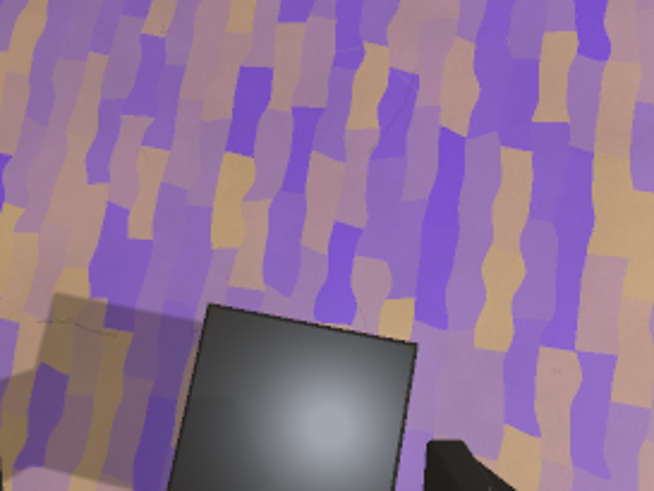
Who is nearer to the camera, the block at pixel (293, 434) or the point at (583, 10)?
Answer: block at pixel (293, 434)
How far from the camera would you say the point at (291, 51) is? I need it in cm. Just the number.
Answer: 24.1
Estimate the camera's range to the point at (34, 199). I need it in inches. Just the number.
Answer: 9.1
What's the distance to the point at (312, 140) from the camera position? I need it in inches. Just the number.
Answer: 9.2
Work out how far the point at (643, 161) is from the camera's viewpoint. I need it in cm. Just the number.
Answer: 23.1
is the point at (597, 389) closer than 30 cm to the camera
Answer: yes
